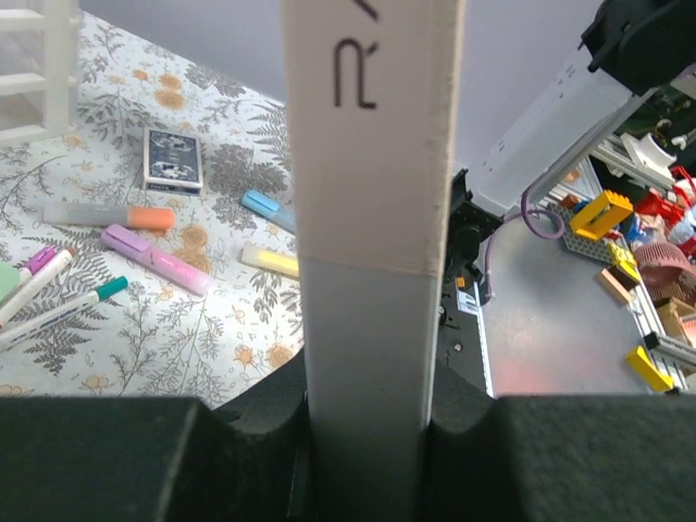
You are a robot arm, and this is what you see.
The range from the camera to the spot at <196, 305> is 49cm.
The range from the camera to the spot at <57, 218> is 48cm.
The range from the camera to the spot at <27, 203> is 48cm.
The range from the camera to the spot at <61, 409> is 4cm.
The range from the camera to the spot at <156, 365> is 44cm.
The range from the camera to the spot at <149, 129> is 59cm.
